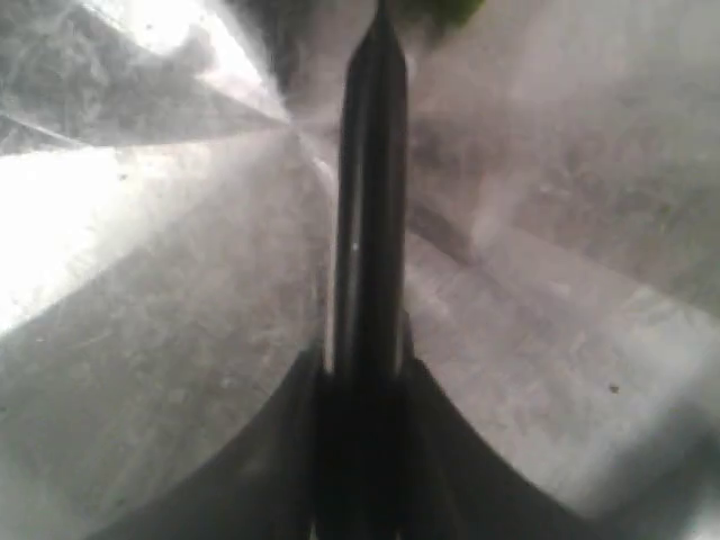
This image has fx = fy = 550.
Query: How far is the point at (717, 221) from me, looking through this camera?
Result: 132 mm
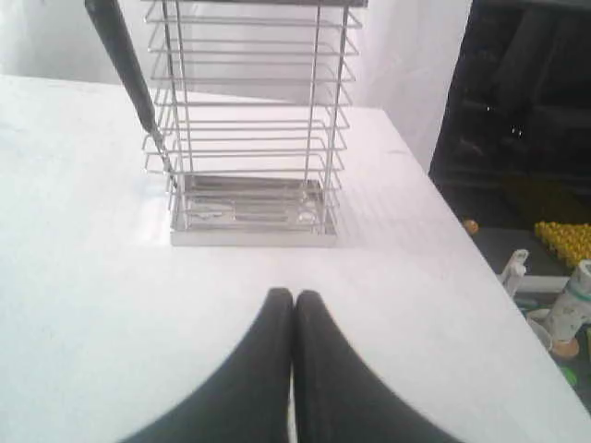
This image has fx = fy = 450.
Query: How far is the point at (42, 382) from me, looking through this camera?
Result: 299 mm
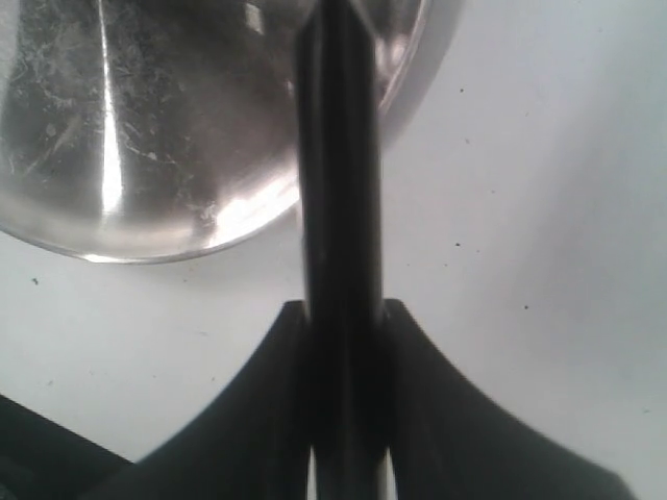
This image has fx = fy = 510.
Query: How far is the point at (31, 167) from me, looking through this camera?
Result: 234 mm
